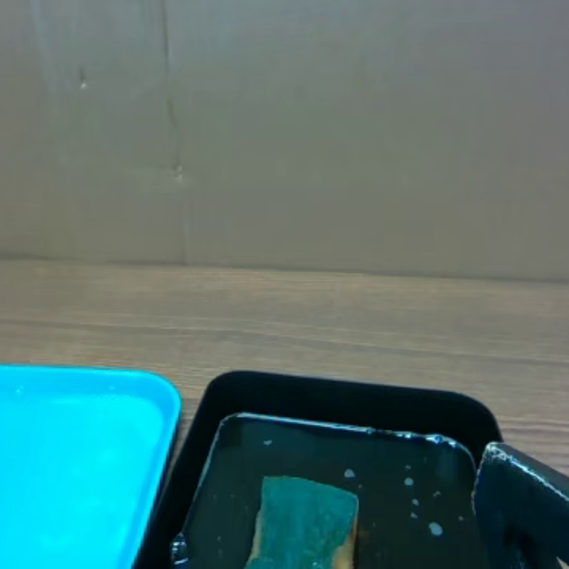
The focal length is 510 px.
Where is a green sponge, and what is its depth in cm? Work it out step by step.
Location: (304, 530)
Edge pixels: (256, 521), (354, 532)
Size in pixels = sqrt((354 - 256)^2 + (532 - 521)^2) = 99 px
Real size: about 5.1 cm
Distance = focal length * real size / size in pixels = 510 * 5.1 / 99 = 26.3 cm
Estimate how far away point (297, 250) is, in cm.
62.6
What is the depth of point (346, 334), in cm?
49.6
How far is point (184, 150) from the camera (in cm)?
59.7
